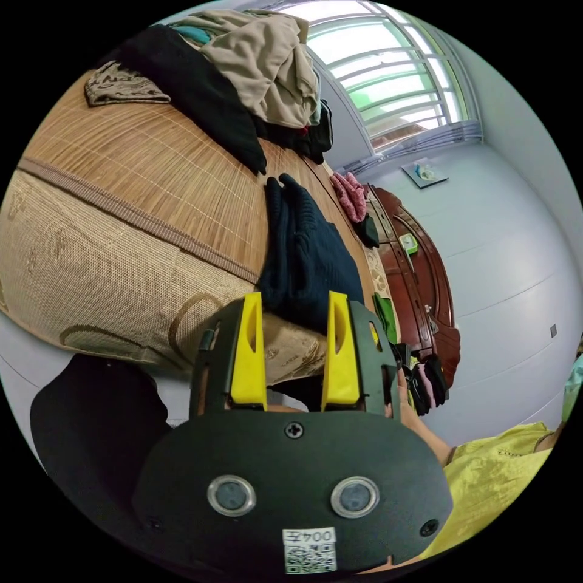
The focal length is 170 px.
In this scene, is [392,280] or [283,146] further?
[392,280]

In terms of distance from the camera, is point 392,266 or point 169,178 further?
point 392,266

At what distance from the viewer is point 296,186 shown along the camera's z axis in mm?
298

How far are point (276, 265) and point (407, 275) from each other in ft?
5.41

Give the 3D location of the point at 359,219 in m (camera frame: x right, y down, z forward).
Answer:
(0.566, -0.658, 1.317)

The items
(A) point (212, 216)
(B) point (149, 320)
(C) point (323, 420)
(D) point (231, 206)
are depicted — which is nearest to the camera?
(C) point (323, 420)

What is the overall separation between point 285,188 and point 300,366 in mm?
376

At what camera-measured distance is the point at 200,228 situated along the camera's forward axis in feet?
0.53

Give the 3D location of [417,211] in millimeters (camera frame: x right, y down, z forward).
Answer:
(1611, -1099, 1708)

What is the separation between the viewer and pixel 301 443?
42mm

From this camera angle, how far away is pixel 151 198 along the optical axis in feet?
0.38

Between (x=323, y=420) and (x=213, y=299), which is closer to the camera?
(x=323, y=420)

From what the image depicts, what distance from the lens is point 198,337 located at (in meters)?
0.17

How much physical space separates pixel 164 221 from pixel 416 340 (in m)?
1.63

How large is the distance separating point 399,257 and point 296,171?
4.717ft

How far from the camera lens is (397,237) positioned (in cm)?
162.0

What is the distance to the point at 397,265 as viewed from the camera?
1.50 m

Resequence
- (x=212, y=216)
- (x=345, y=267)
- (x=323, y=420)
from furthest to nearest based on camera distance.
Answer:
(x=345, y=267)
(x=212, y=216)
(x=323, y=420)

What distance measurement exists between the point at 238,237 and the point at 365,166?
301.4cm

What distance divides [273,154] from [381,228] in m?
1.71

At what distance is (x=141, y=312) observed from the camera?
0.398 feet

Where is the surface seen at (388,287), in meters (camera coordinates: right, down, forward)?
(0.886, -0.085, 1.438)

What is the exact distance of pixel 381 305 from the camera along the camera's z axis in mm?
1072
